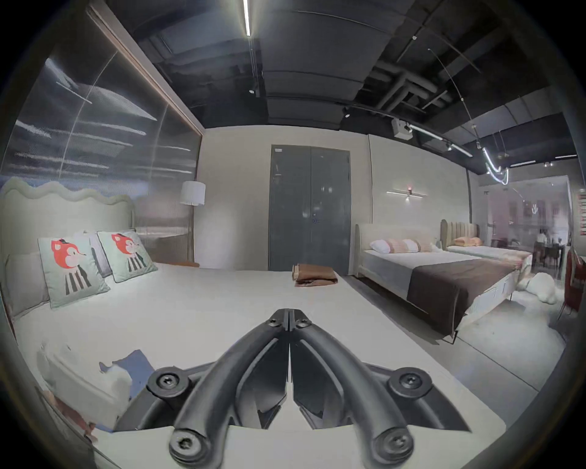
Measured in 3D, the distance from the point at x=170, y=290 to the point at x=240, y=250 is 2.1 meters.
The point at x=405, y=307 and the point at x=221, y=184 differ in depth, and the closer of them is the point at x=405, y=307.
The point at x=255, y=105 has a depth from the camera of 2.8 meters.
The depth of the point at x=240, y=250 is 2.9 meters.
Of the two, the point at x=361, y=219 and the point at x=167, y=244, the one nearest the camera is the point at x=167, y=244.
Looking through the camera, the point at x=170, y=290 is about 0.8 meters away.
